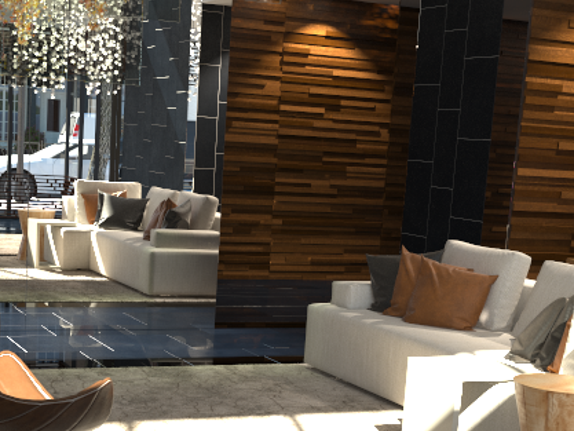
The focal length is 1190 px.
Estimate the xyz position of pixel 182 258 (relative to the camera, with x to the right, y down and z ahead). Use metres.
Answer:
(-0.75, 0.31, 8.56)

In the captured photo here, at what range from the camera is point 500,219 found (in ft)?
26.8

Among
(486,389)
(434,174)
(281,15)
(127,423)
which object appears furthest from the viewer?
(281,15)

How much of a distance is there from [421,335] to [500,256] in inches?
28.4

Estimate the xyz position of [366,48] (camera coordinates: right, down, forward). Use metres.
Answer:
(0.80, -1.65, 12.37)

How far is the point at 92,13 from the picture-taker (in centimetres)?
721

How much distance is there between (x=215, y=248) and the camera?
28.4 ft

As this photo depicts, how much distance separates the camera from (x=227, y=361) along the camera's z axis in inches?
293

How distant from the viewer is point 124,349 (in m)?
7.64

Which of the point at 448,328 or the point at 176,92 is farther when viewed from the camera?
the point at 176,92

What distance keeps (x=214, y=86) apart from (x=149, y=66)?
49 cm

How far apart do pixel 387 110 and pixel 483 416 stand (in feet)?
25.1

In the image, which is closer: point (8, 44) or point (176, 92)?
point (8, 44)

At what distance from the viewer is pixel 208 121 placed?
28.1 ft

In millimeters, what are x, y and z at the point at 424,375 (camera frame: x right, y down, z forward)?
(606, 705, 5195)

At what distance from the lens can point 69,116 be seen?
8124 millimetres

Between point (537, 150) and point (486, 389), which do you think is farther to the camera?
point (537, 150)

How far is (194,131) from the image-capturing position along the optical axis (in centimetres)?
852

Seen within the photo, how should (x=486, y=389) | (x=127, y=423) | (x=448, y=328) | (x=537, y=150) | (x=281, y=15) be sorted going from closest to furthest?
(x=486, y=389), (x=127, y=423), (x=448, y=328), (x=537, y=150), (x=281, y=15)

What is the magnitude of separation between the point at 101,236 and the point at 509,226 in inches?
110

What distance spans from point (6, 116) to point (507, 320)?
358 cm

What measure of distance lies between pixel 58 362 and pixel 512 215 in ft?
10.5

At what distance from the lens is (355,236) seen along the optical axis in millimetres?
12500
